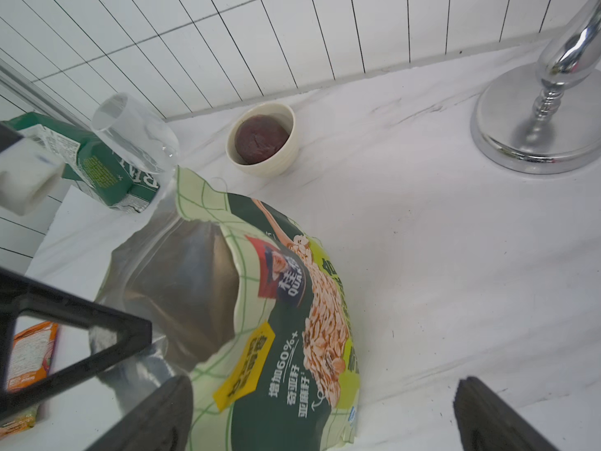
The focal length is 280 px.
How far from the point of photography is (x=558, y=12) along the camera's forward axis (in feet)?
1.140

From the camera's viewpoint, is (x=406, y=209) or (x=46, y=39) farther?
(x=46, y=39)

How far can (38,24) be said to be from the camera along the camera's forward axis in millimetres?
529

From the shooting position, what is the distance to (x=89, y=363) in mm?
144

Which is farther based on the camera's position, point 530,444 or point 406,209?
point 406,209

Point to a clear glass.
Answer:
(134,132)

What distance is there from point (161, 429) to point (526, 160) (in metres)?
0.389

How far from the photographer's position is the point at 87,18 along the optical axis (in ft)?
1.647

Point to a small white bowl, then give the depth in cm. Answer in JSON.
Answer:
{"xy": [262, 139], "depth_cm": 39.9}

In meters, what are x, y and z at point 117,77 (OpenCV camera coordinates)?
(-0.359, -0.272, 0.592)

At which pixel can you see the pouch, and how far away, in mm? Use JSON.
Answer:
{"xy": [283, 328], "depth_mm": 156}

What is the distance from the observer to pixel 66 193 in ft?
2.271

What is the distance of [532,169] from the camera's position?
296mm

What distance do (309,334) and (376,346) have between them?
0.482 ft

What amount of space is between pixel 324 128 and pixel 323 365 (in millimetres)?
362

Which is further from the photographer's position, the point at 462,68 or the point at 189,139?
the point at 189,139

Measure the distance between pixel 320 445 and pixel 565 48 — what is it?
0.383 metres

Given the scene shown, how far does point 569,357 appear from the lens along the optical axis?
0.724 ft

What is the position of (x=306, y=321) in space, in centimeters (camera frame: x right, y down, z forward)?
(0.4, 5.6, 17.3)

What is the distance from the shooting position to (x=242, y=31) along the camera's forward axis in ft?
1.565
